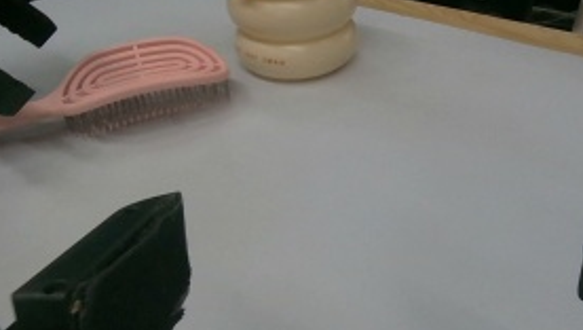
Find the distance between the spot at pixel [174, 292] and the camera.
about 3.3 in
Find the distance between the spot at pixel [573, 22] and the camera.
about 63.3 in
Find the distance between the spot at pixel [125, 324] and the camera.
about 2.7 in
